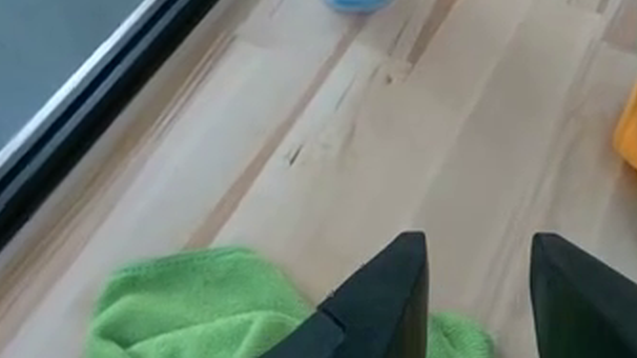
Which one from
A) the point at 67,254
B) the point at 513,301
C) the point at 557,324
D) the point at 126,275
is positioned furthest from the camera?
the point at 67,254

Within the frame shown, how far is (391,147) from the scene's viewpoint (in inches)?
13.70

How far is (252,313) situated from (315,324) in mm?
223

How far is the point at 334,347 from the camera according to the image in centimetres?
6.7

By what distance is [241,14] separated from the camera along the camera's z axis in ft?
1.35

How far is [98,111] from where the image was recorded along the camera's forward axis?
38.0 cm

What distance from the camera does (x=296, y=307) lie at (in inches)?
11.93

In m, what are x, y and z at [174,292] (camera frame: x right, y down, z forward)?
(-0.067, 0.054, 0.317)

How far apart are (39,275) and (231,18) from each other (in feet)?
0.61

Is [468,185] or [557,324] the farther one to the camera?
[468,185]

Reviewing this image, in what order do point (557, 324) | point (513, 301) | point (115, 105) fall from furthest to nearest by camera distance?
point (115, 105)
point (513, 301)
point (557, 324)

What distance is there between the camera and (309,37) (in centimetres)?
39.5

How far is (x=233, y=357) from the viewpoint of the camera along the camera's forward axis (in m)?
0.28

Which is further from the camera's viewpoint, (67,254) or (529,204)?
(67,254)

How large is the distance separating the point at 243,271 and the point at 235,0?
193mm

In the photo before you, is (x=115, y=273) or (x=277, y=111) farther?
(x=277, y=111)

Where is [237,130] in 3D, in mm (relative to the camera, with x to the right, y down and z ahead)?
(-45, -28, 369)

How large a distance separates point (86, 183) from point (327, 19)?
0.561 ft

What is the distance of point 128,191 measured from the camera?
361mm

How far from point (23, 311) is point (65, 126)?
0.10m

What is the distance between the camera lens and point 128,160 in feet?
1.22

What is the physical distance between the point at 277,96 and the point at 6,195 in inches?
5.93

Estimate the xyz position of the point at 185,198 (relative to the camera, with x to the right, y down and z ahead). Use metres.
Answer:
(-0.070, 0.010, 0.353)
